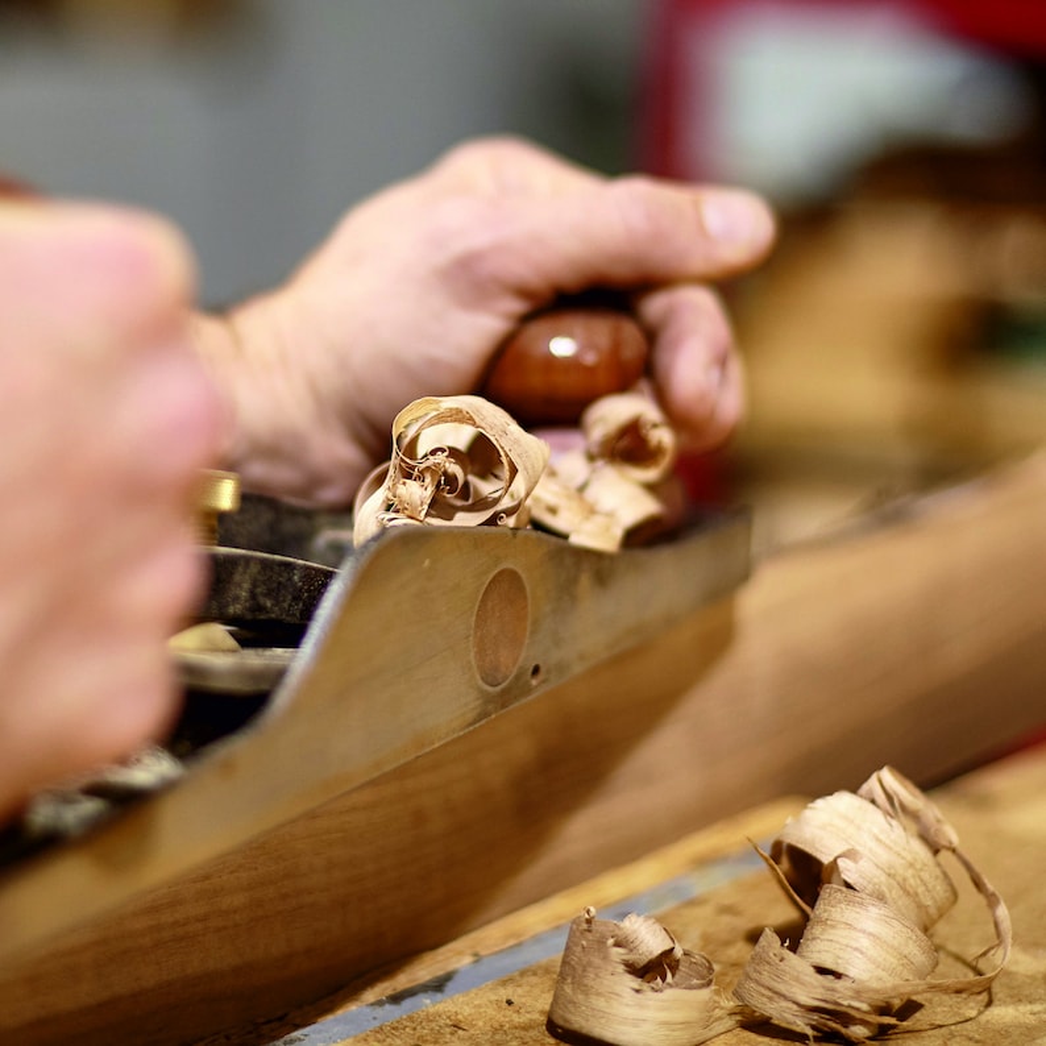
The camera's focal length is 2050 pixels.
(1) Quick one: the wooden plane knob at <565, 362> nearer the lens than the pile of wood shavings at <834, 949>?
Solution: Nope
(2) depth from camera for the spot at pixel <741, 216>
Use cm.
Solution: It's 55cm away.
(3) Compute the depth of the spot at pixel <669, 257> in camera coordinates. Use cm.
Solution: It's 54cm away.
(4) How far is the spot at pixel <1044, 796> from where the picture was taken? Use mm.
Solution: 542mm or so.
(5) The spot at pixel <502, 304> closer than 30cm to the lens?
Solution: Nope
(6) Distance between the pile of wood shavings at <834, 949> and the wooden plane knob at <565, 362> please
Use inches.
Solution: About 6in, straight-line.
